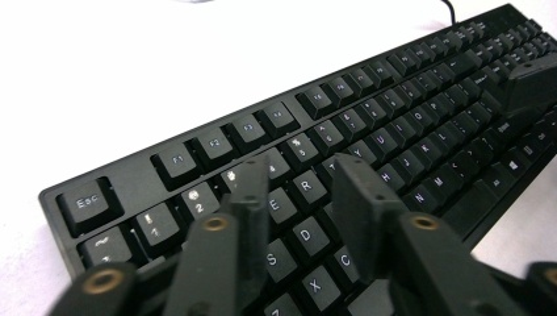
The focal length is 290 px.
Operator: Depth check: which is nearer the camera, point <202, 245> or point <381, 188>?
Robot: Point <202, 245>.
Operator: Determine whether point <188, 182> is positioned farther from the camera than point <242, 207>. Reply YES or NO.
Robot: YES.
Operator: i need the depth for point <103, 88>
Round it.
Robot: 16 cm.
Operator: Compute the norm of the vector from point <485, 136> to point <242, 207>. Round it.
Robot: 19 cm.
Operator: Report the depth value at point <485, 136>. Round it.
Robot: 19 cm.
